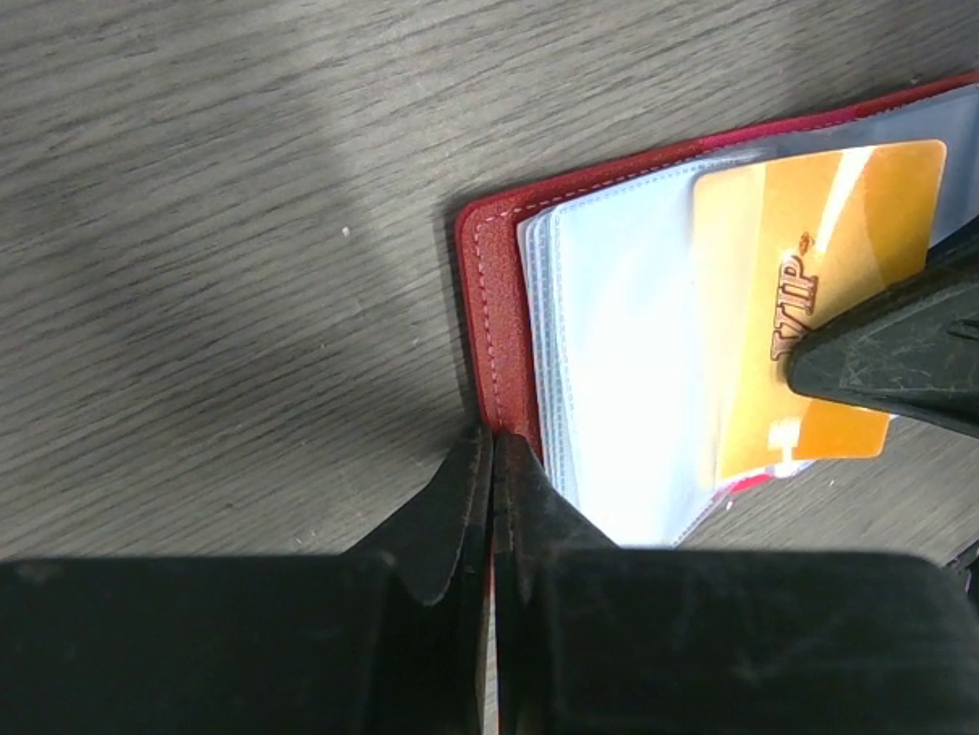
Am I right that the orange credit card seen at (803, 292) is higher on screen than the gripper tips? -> yes
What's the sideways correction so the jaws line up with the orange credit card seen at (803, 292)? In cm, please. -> right by 8 centimetres
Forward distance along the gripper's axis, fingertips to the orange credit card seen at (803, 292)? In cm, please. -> about 4 centimetres
